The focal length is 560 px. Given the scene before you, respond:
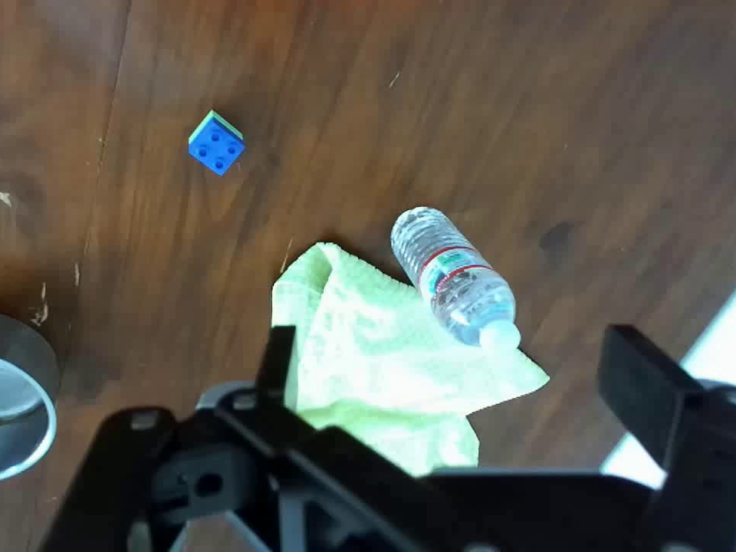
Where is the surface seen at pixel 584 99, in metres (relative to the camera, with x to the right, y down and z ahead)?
(0.210, -0.172, 0.558)

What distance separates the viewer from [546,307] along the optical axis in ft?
2.225

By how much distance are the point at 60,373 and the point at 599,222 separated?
59.5 centimetres

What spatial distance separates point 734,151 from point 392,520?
0.707 metres

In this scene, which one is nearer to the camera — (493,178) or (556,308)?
(493,178)

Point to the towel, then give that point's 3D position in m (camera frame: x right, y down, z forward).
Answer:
(372, 337), at (0.004, 0.064, 0.578)

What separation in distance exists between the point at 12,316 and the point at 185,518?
19.85 inches

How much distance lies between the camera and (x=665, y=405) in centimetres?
13.1

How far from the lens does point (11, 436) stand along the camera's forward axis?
0.538 m

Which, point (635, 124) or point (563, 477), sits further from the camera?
point (635, 124)

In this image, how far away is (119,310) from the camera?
21.29 inches

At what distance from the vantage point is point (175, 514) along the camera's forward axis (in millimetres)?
110

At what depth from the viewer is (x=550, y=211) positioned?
2.007 feet

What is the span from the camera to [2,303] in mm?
510

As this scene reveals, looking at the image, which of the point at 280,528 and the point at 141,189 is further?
the point at 141,189

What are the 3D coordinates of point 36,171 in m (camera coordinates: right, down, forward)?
(-0.278, -0.088, 0.461)

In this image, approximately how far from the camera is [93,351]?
557 mm

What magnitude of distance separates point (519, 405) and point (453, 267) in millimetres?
357
